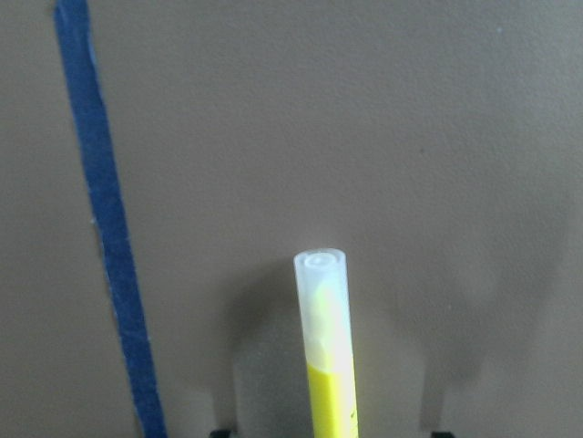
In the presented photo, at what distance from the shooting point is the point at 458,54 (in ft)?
0.39

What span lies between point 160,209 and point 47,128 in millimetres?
40

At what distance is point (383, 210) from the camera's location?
132mm

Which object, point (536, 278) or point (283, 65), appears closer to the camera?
point (283, 65)

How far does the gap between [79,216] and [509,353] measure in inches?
6.00

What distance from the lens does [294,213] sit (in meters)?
0.13

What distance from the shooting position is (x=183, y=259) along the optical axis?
13.7 centimetres

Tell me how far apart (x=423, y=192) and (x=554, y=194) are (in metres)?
0.04

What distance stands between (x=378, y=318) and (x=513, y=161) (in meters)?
0.07

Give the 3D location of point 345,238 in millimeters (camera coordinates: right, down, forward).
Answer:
(17, 7, 135)

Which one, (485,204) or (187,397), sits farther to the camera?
(187,397)

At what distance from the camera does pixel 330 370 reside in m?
0.13

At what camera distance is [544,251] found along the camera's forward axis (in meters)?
0.14

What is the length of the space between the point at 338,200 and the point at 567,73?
7.5 cm

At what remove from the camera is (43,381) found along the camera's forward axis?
0.494 feet

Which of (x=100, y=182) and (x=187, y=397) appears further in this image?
(x=187, y=397)

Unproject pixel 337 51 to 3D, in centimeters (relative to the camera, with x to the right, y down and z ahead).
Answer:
(1.3, -4.7, 11.8)

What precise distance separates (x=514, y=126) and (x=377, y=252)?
55mm

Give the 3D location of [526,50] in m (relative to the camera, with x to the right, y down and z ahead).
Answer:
(0.066, -0.047, 0.119)

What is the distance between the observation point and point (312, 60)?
11.9 cm

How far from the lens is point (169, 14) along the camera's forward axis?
11.5cm
